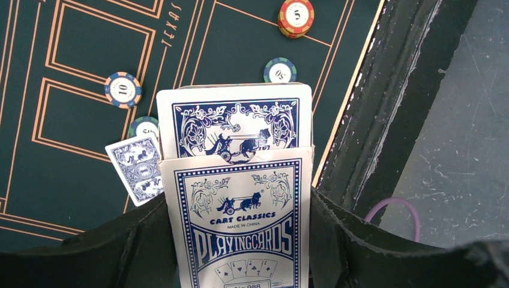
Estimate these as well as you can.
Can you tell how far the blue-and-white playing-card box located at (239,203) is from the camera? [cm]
The camera is 11.3 centimeters from the blue-and-white playing-card box located at (239,203).
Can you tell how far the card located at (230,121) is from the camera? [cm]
The camera is 10.5 centimeters from the card located at (230,121).
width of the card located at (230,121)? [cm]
Around 3.1 centimeters across.
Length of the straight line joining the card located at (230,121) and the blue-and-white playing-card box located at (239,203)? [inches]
Roughly 1.4 inches.
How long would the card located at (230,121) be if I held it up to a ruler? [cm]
6.2 centimeters end to end.
